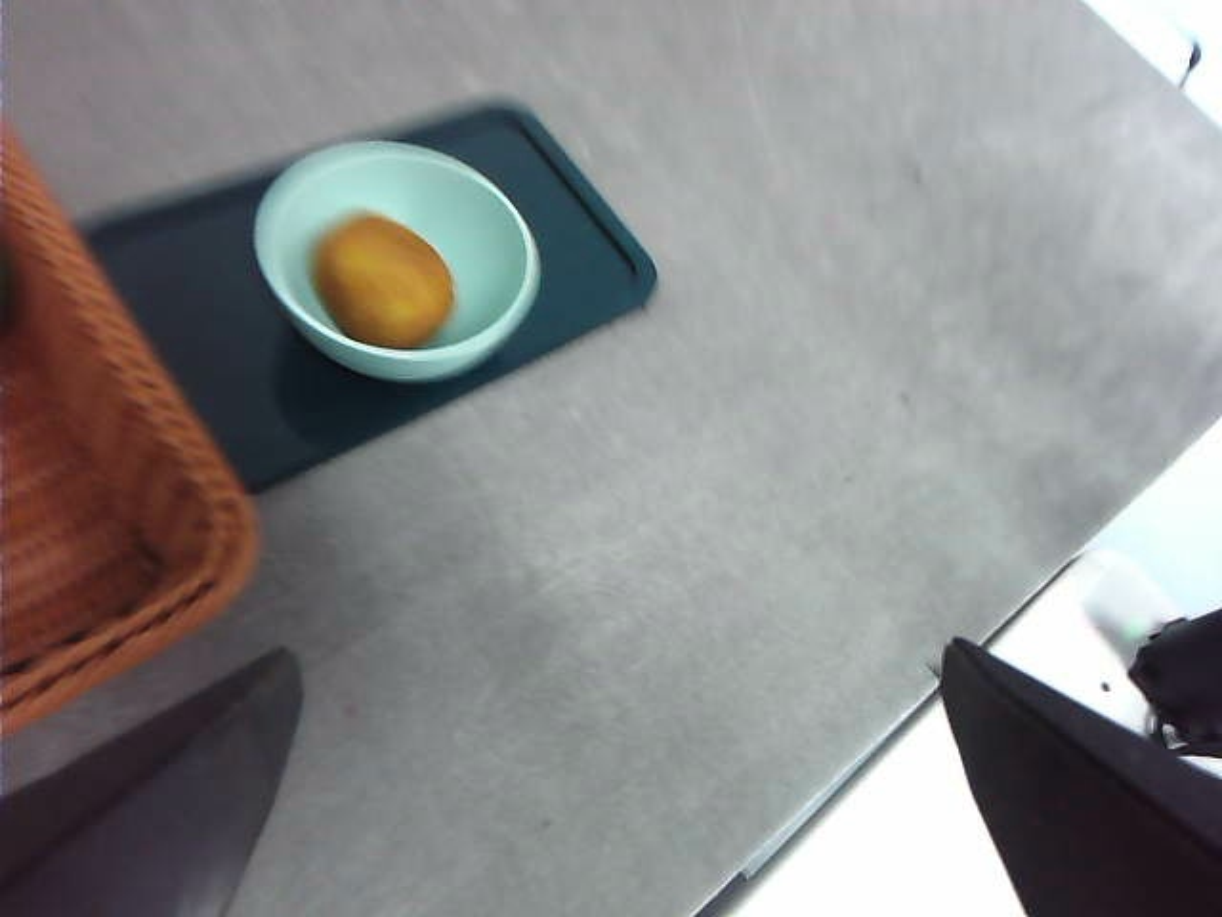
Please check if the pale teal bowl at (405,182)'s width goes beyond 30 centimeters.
Nope.
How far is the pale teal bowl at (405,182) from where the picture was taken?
43 centimeters.
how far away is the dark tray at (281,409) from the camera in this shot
40 centimeters.
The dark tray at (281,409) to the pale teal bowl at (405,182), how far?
13 centimeters.
